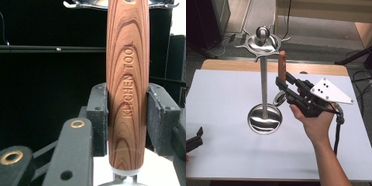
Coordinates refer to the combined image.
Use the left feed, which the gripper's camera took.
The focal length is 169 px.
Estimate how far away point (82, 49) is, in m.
1.140
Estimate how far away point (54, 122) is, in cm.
116.3
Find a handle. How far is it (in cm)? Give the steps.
Location: (127, 86)
Endpoints: (107, 88), (147, 88)
Size in pixels = 147 - 107 = 40 px
Real size ≈ 2.3 cm
Distance = focal length × real size / size in pixels = 169 × 2.3 / 40 = 9.7 cm
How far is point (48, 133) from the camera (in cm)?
115.1
